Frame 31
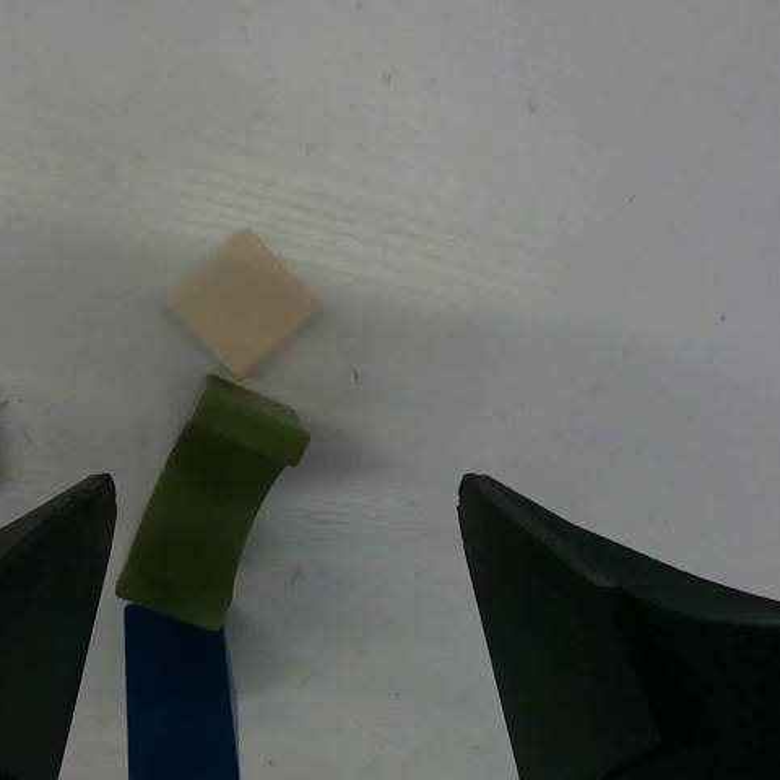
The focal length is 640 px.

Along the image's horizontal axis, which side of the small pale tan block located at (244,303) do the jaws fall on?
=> right
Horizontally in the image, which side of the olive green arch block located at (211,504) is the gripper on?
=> right
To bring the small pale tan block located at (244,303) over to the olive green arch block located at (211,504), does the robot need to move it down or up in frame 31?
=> down
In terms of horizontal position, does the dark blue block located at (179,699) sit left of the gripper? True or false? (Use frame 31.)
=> True
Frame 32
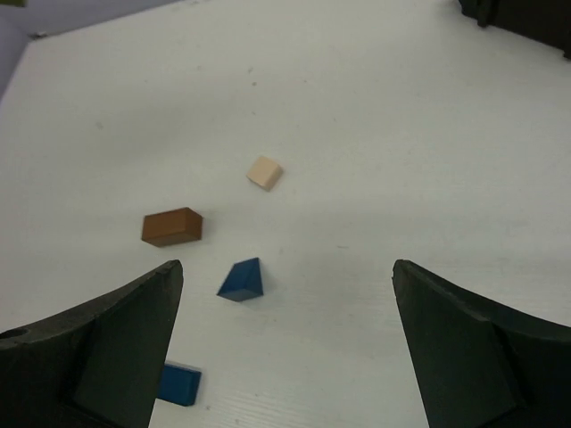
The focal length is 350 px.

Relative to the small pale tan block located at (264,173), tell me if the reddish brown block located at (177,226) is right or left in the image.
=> left
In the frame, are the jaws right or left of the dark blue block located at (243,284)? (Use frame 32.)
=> right
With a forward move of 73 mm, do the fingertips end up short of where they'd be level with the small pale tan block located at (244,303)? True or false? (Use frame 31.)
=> False
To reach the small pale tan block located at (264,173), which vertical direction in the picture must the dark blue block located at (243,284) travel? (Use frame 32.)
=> up
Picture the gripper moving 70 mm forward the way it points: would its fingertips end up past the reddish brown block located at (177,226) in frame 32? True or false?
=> False
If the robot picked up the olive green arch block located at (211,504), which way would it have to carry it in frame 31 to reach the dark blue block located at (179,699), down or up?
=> down
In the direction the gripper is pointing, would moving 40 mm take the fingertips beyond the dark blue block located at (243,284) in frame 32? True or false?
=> False
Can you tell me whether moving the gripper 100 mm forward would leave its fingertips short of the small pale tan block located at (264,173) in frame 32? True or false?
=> True
